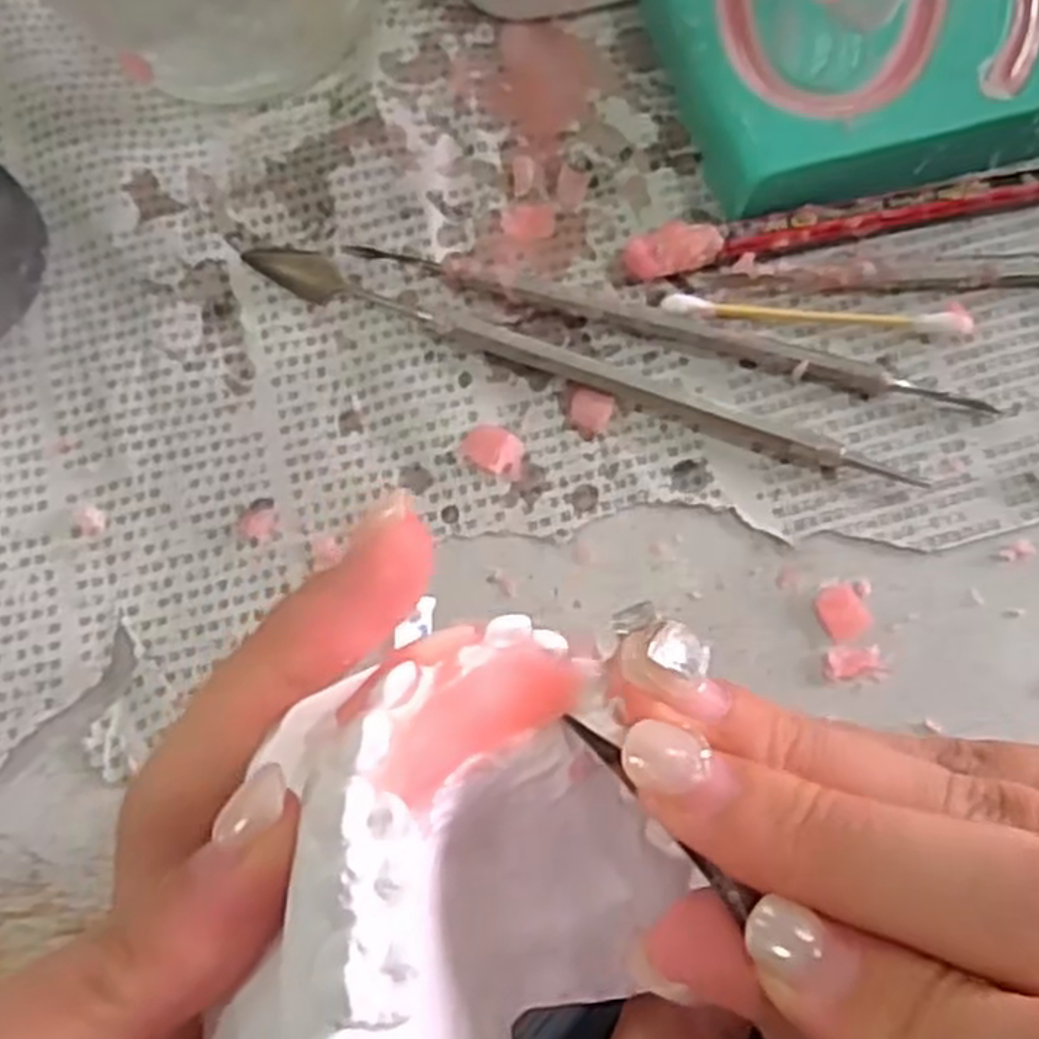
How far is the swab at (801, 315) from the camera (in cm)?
23.7
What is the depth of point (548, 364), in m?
0.228
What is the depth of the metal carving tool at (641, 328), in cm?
23.3
